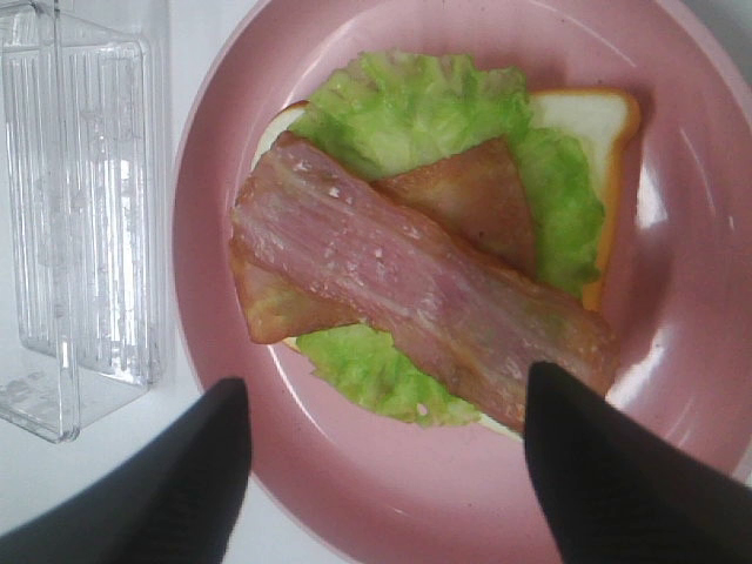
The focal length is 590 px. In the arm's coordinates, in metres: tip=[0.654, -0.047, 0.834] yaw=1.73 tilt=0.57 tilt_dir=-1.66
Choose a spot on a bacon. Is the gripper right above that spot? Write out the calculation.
Bacon: pixel (468, 320)
Spot straight below the gripper: (477, 330)
Gap right in the image ≈ -0.004 m
Gap up in the image ≈ 0.003 m
Image right, in the arm's axes = (cos(yaw), sin(yaw)) = (cos(1.73), sin(1.73)) = (-0.159, 0.987)
Image up, in the arm's axes = (-sin(yaw), cos(yaw)) = (-0.987, -0.159)
Move = gap right × image right + gap up × image up = -0.004 × (-0.159, 0.987) + 0.003 × (-0.987, -0.159) = (-0.002, -0.004) m
Target = tip + move = (0.654, -0.047) + (-0.002, -0.004) = (0.652, -0.051) m
Distance to move = √((-0.002)² + (-0.004)²) = 0.004 m
Lined up (within 0.02 m)? 0.004 < 0.02, so yes
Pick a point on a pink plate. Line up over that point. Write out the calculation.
Pink plate: pixel (390, 490)
Spot straight below the gripper: (477, 330)
Gap right in the image ≈ -0.040 m
Gap up in the image ≈ -0.079 m
Image right, in the arm's axes = (cos(yaw), sin(yaw)) = (cos(1.73), sin(1.73)) = (-0.159, 0.987)
Image up, in the arm's axes = (-sin(yaw), cos(yaw)) = (-0.987, -0.159)
Move = gap right × image right + gap up × image up = -0.040 × (-0.159, 0.987) + (-0.079) × (-0.987, -0.159) = (0.084, -0.027) m
Target = tip + move = (0.654, -0.047) + (0.084, -0.027) = (0.738, -0.074) m
Distance to move = √(0.084² + (-0.027)²) = 0.088 m
Lined up before moving (within 0.02 m)? 0.088 ≥ 0.02, so no
